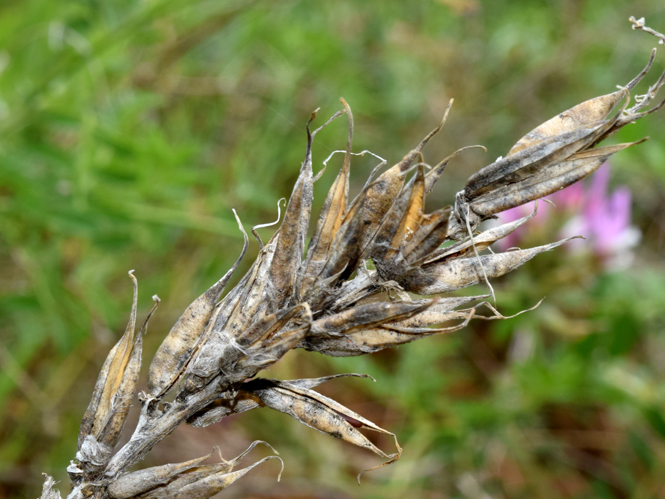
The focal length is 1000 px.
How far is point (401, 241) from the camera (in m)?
0.10
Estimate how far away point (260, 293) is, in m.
0.10
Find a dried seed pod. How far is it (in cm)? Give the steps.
Pixel: (295, 229)
Edge pixels: (279, 307), (316, 110)
Size in the image = sqrt((316 - 279)^2 + (307 - 110)^2) = 200 px
Actual size: about 2.0 cm
Depth = focal length * actual size / size in the image = 1000 * 2.0 / 200 = 10.0 cm
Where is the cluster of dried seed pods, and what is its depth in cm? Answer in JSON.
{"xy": [327, 301], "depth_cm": 10.0}
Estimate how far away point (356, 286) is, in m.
0.10
